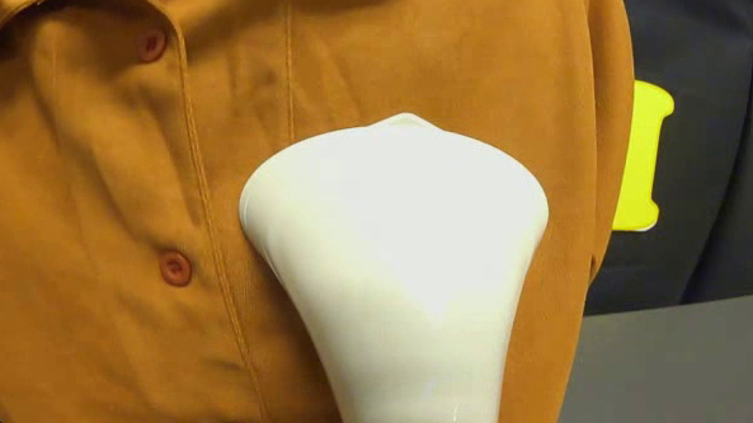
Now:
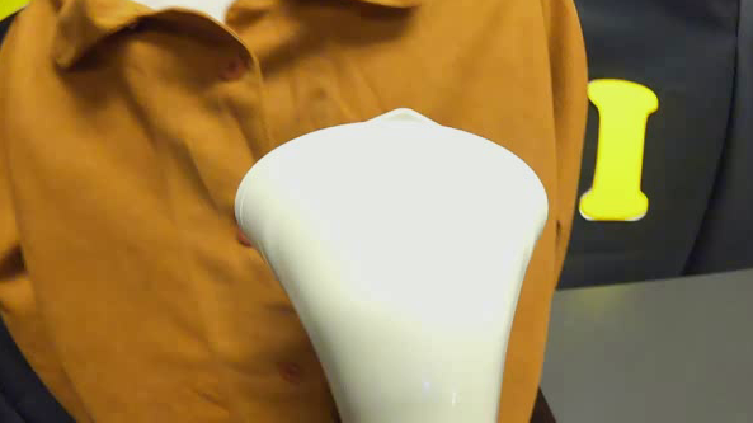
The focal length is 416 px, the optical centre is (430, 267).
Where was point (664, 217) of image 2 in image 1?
[672, 229]
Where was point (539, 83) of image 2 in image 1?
[577, 74]
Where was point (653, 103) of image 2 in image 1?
[668, 106]
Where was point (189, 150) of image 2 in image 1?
[95, 157]
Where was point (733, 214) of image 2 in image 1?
[743, 227]
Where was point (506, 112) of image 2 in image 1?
[532, 110]
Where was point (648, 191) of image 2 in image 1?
[659, 200]
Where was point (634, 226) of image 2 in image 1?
[642, 237]
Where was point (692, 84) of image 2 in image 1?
[709, 88]
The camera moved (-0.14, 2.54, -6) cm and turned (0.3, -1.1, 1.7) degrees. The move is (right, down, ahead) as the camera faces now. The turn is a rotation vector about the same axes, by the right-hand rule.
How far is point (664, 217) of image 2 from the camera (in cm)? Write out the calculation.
Same point in image 1: (672, 229)
Lens distortion: too large to triangulate
Estimated depth: about 80.8 cm
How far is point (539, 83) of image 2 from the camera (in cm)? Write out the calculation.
Same point in image 1: (577, 74)
Lens distortion: too large to triangulate
Estimated depth: about 19.7 cm
